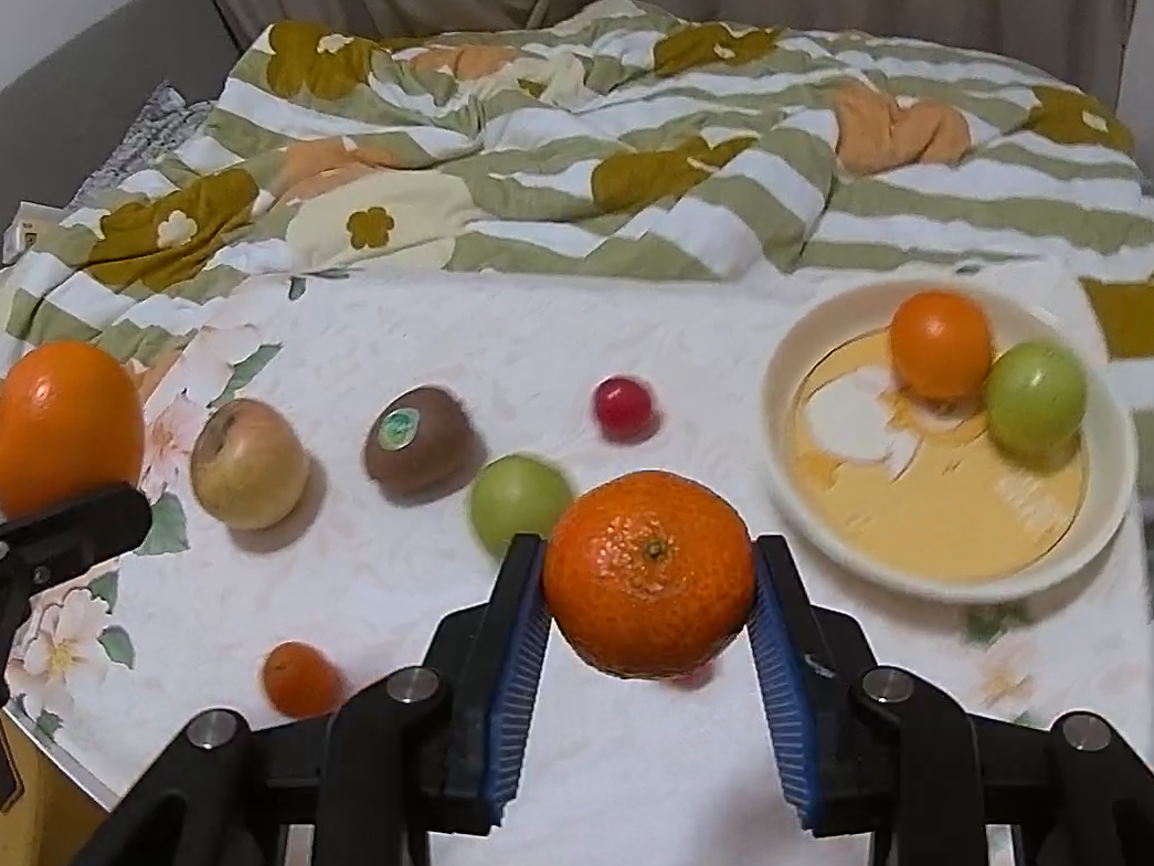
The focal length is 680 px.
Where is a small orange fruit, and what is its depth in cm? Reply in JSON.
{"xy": [650, 557], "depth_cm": 10.0}
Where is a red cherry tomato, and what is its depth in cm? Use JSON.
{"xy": [620, 402], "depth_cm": 34.3}
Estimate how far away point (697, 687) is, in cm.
26.5
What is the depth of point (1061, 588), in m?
0.263
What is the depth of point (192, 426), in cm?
40.3
